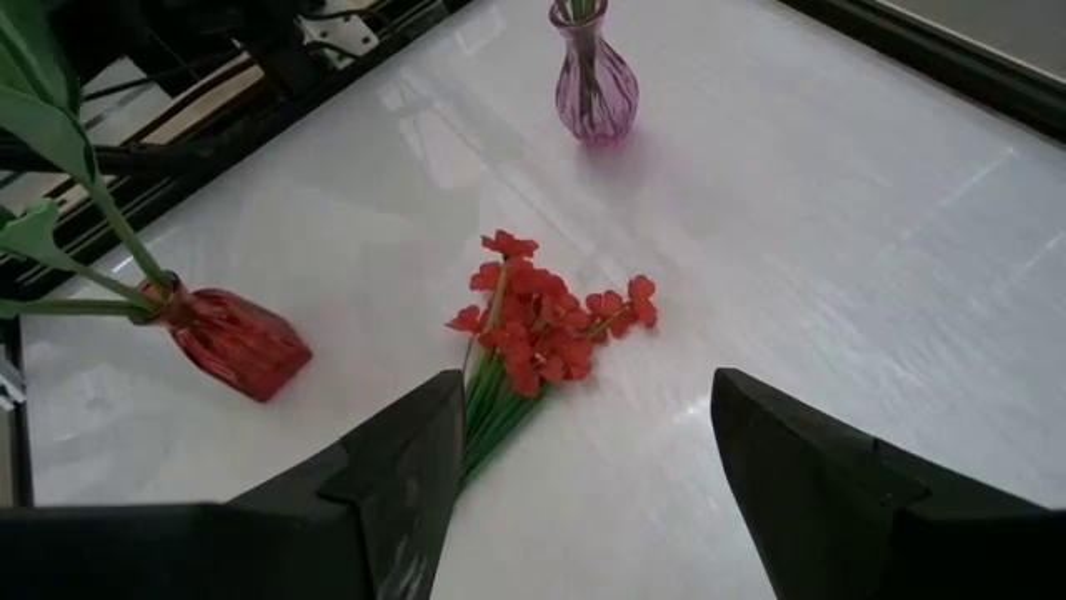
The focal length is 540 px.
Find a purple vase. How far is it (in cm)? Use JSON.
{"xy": [597, 92], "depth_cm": 38.5}
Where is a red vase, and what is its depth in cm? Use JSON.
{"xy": [235, 339], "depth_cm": 35.8}
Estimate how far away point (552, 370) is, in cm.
33.3
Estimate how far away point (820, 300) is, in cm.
33.5
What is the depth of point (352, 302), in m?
0.432
